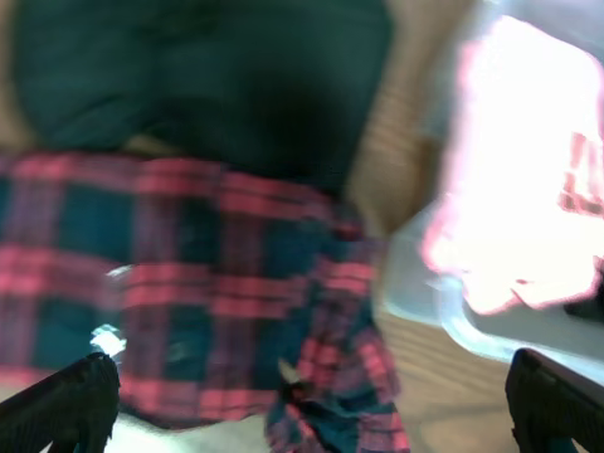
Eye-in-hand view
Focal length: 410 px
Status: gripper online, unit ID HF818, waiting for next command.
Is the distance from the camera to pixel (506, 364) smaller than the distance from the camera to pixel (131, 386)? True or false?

False

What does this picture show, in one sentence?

A blurry wrist-camera view of a red and dark plaid garment next to a plain dark fabric item and a pale bin with pink and white contents.

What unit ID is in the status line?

The unit ID is HF818.

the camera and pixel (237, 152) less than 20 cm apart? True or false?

False

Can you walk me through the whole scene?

A red and dark green plaid garment lies on a wooden-looking surface, with a plain dark green fabric item above it. On the right is a pale, translucent bin holding something pink and white. Dark gripper fingertips show at the lower left and lower right edges.

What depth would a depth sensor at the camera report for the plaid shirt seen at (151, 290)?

26.4 cm

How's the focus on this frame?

Blurry, with an overexposed patch at right

